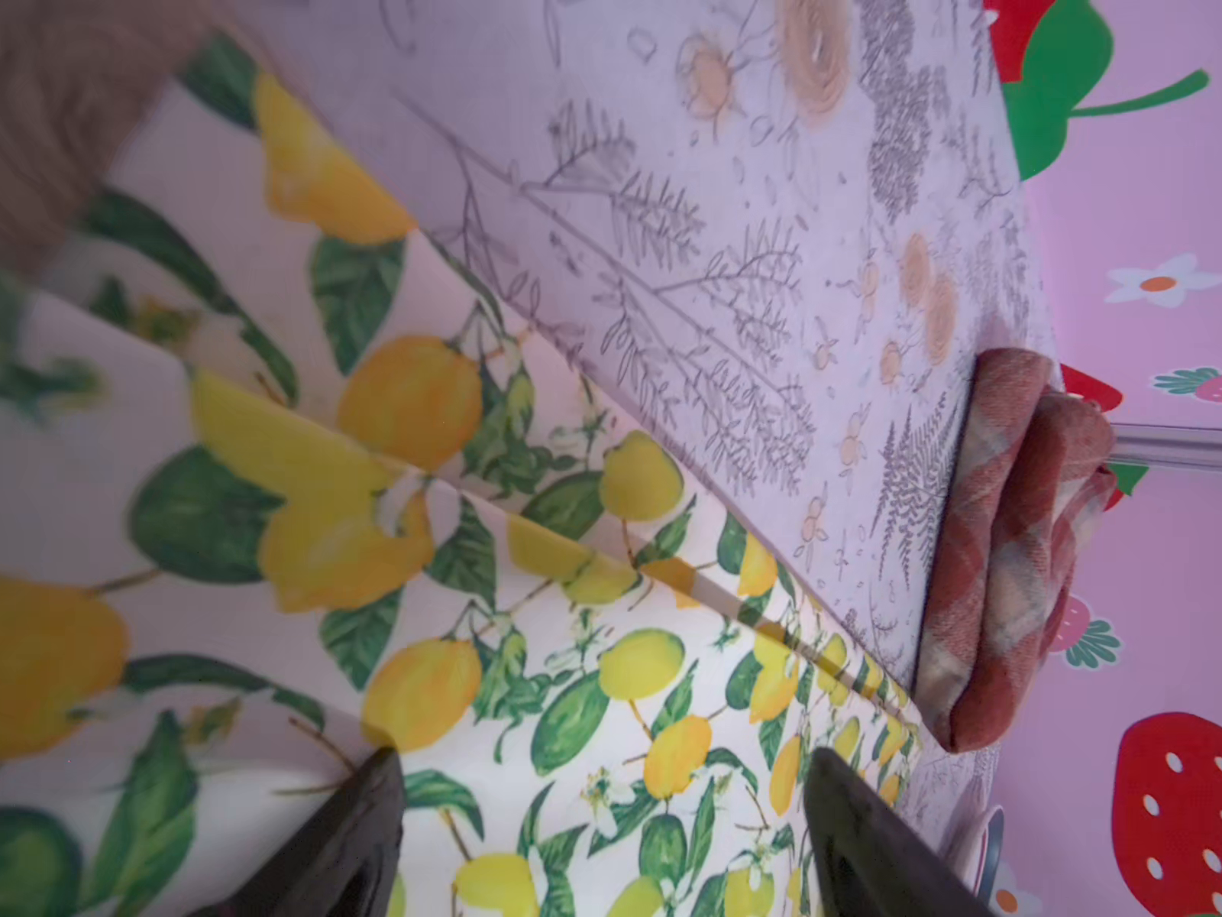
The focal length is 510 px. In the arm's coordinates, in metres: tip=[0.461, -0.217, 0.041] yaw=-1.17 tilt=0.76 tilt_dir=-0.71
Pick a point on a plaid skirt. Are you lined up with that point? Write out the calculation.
Plaid skirt: at (1006, 556)
Spot straight below the gripper: (530, 717)
Error right in the picture ≈ 0.298 m
Error up in the picture ≈ -0.019 m, after correcting for the viewing angle (in raw pixels, the point is above the landing spot)
Picture right, in the arm's axes = (cos(yaw), sin(yaw)) = (cos(-1.17), sin(-1.17)) = (0.390, -0.921)
Picture up, in the arm's axes = (-sin(yaw), cos(yaw)) = (0.921, 0.390)
Move = error right × picture right + error up × picture up = 0.298 × (0.390, -0.921) + (-0.019) × (0.921, 0.390) = (0.099, -0.282) m
Target = tip + move = (0.461, -0.217) + (0.099, -0.282) = (0.560, -0.499) m
Length of the move = √(0.099² + (-0.282)²) = 0.299 m
Lined up (within 0.02 m)? 0.299 ≥ 0.02, so no
